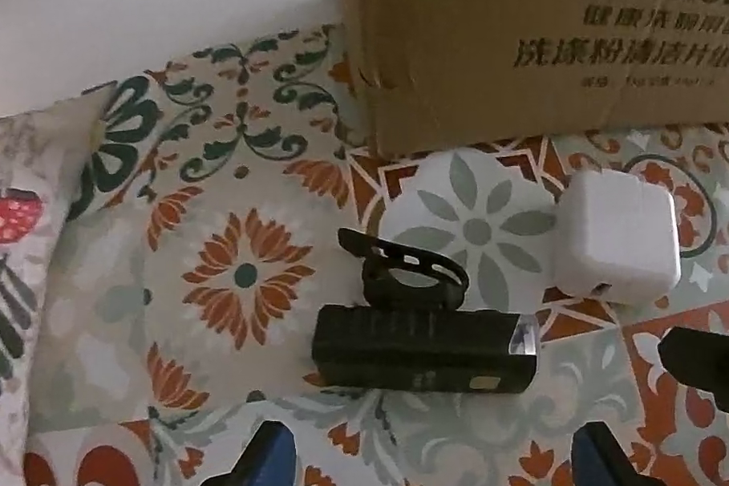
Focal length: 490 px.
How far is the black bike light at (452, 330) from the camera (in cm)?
15.3
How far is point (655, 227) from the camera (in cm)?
16.6
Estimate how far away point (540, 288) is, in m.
0.186
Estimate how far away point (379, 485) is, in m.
0.159
